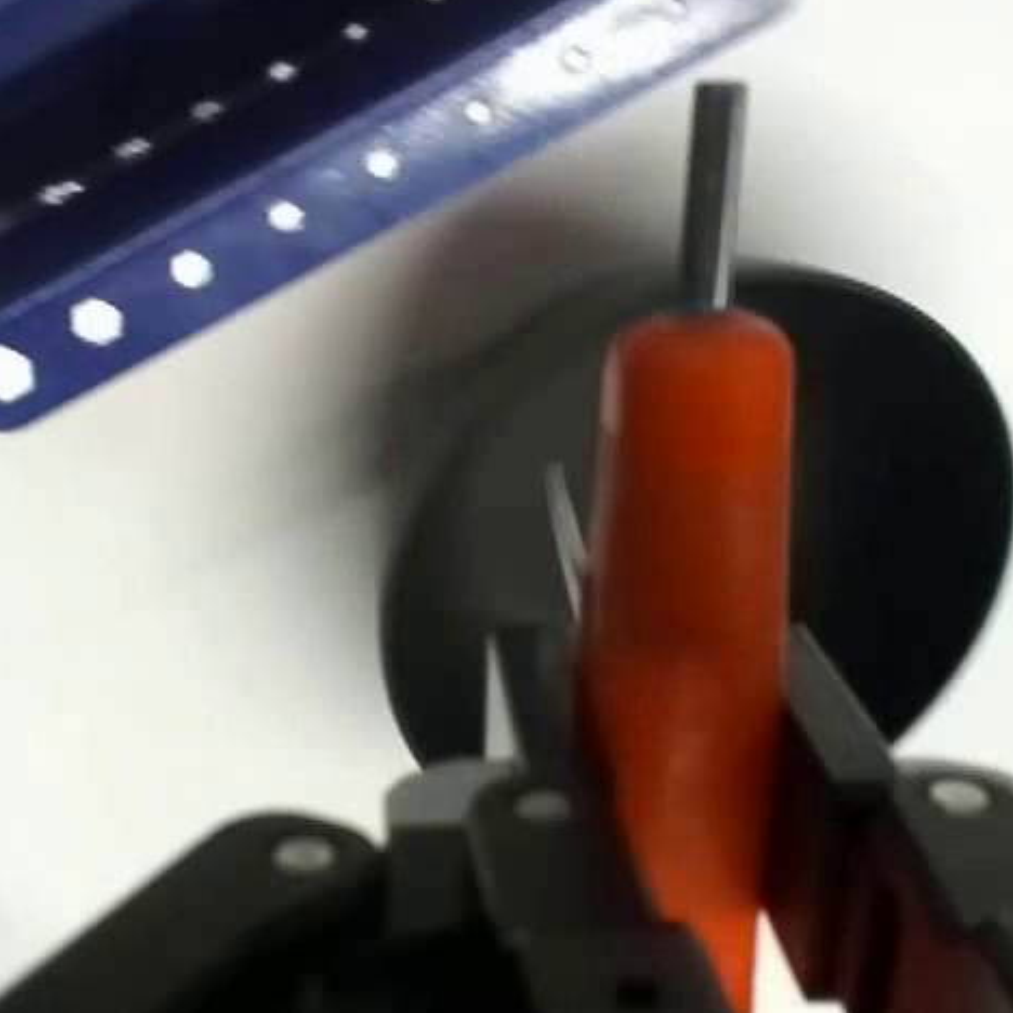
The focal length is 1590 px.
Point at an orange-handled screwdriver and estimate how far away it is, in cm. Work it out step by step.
Position in the image: (693, 494)
Endpoints: (595, 543), (789, 556)
Size in the image = √((789 - 595)² + (556 - 543)²) = 194 px
Real size ≈ 1.8 cm
Depth = focal length × real size / size in the image = 1590 × 1.8 / 194 = 14.8 cm
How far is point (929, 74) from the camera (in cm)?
36.1
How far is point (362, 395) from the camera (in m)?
0.365
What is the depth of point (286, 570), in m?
0.382
